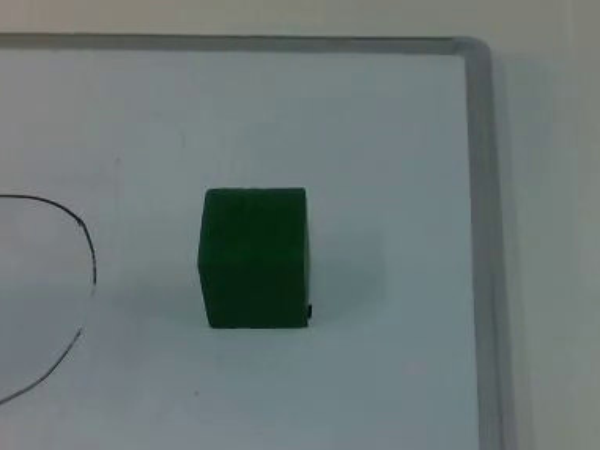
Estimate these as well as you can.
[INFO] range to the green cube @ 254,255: 43 cm
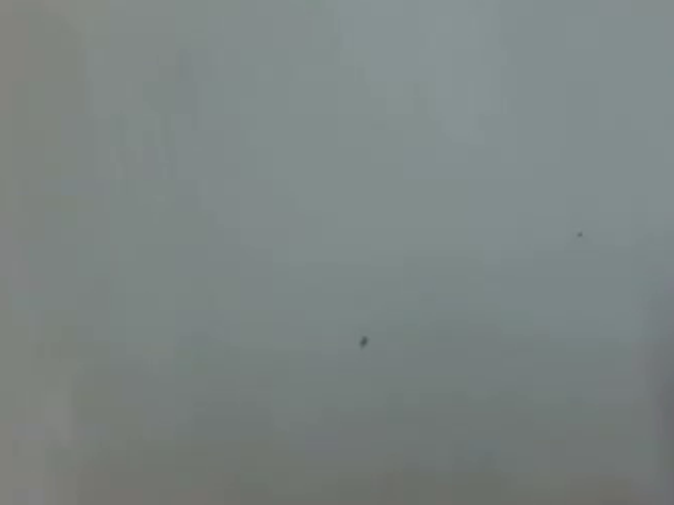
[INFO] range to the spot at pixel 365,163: 14 cm
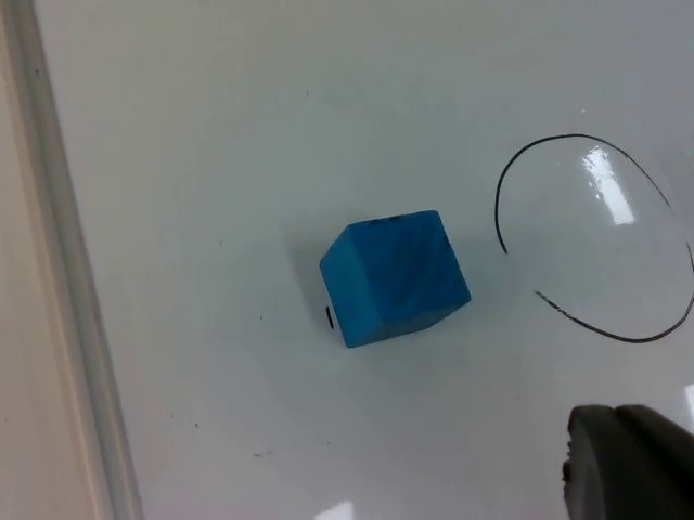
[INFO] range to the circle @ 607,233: 43 cm
